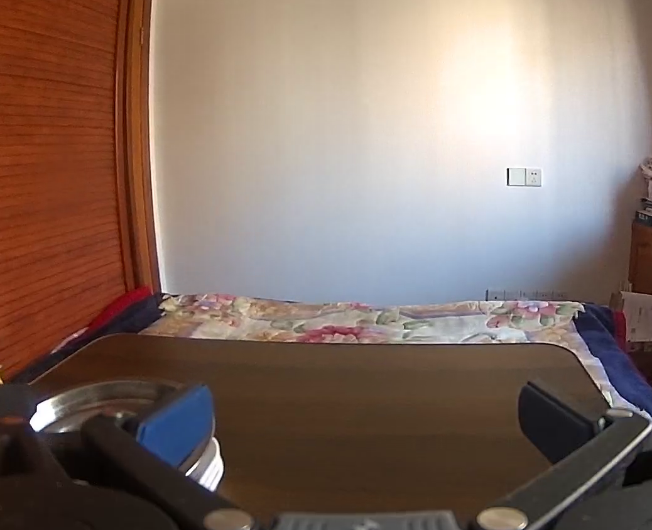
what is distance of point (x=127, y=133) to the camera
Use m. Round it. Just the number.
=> 1.4
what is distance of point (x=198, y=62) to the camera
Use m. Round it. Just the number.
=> 2.3
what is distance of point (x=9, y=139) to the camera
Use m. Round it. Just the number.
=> 0.9
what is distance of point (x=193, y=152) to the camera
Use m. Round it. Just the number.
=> 2.4
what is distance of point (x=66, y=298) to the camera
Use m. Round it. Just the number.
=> 1.2
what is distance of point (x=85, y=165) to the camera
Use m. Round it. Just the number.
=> 1.2
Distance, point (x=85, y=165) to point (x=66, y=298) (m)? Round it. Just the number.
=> 0.4
